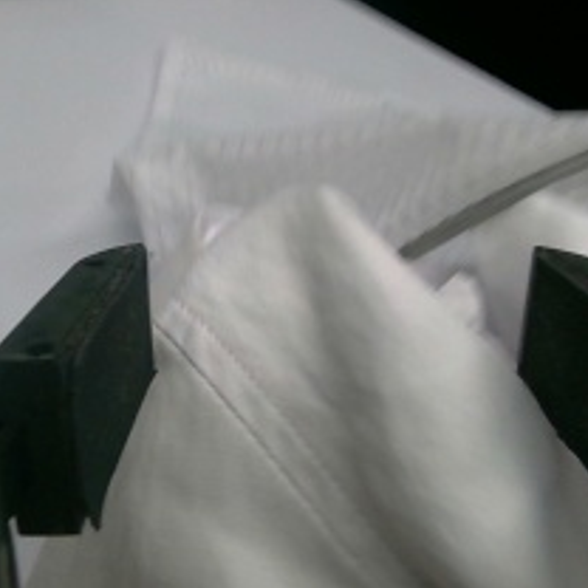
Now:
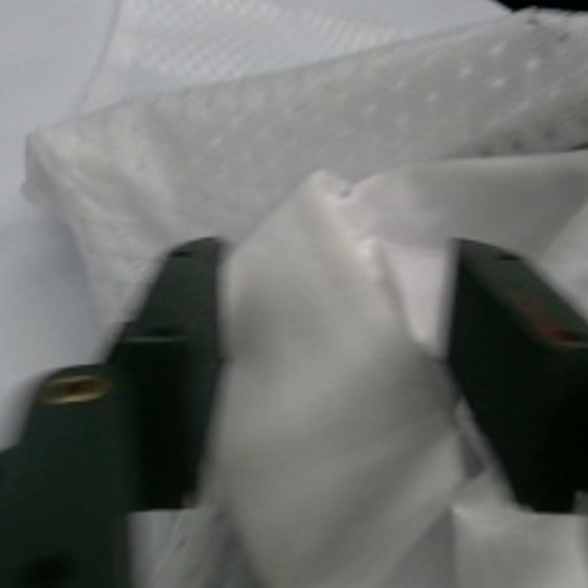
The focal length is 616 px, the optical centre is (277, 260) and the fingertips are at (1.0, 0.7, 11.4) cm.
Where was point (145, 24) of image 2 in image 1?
[181, 88]
